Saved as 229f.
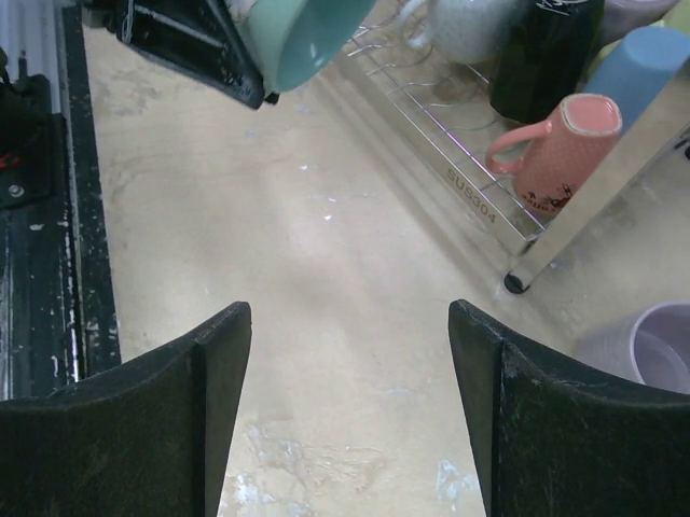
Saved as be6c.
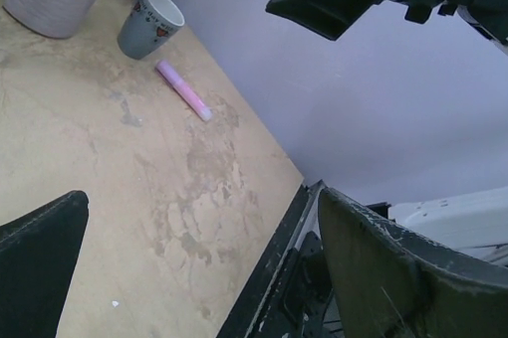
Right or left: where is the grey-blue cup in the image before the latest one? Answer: right
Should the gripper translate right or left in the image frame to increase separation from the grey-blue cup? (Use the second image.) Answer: right
